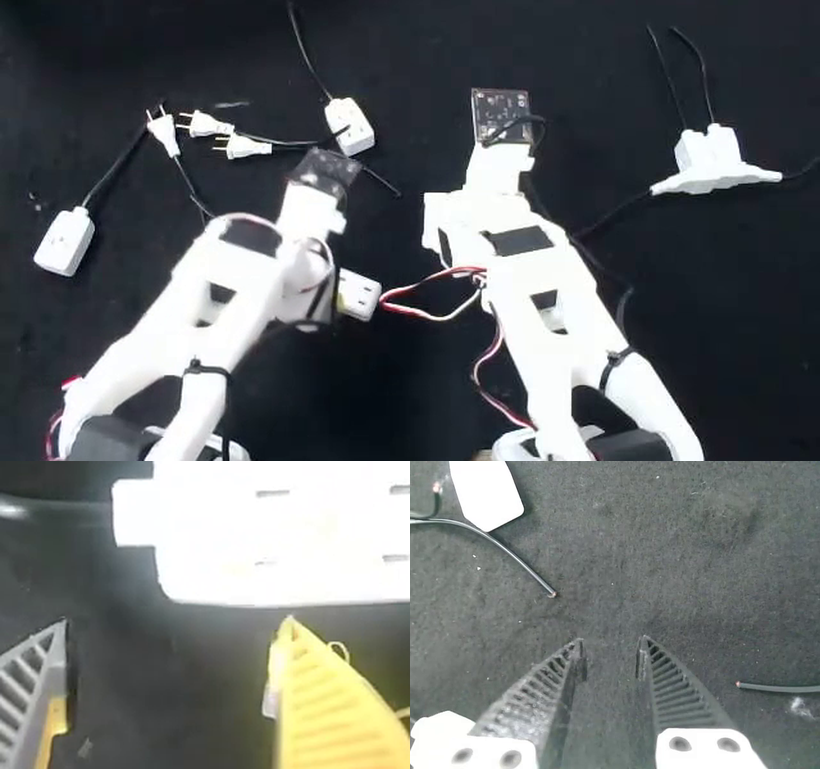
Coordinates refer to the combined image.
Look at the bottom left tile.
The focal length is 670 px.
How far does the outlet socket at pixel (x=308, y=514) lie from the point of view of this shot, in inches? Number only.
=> 4.4
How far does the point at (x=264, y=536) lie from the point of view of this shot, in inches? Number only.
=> 4.5
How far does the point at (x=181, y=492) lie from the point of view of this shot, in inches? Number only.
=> 4.4
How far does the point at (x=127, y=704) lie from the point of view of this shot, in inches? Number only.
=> 5.8
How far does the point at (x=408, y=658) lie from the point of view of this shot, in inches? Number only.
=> 5.9
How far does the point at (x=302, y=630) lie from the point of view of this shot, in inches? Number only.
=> 4.9
